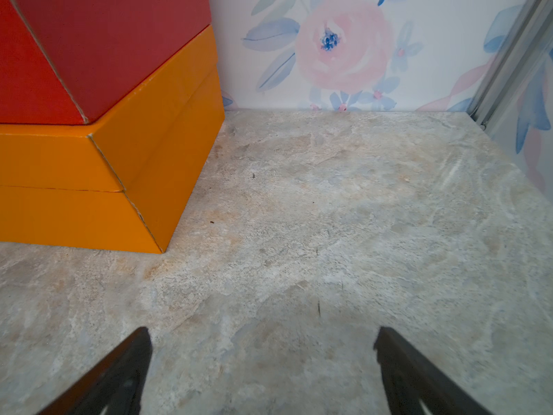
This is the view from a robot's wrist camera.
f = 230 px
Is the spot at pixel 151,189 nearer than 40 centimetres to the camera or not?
yes
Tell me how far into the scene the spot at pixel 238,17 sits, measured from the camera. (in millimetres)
approx. 344 millimetres
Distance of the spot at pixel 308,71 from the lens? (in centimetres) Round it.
approx. 38 centimetres
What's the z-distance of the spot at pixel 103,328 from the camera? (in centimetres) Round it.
approx. 17 centimetres
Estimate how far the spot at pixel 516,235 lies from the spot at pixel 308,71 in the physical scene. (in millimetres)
approx. 330 millimetres
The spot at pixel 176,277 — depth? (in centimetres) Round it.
approx. 20 centimetres
